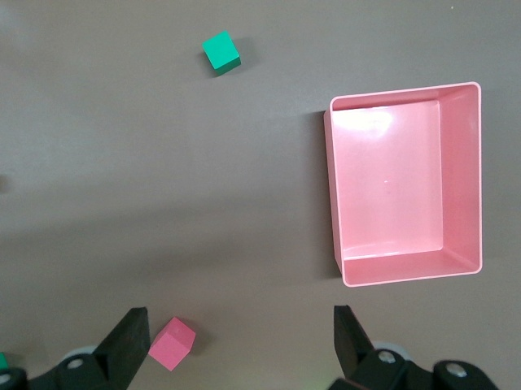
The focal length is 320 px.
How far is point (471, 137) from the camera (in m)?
0.53
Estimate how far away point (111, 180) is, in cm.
61.2
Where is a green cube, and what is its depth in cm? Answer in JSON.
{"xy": [221, 52], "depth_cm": 53.2}
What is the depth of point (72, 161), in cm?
60.5
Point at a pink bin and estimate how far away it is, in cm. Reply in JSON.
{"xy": [404, 148], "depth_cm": 60.3}
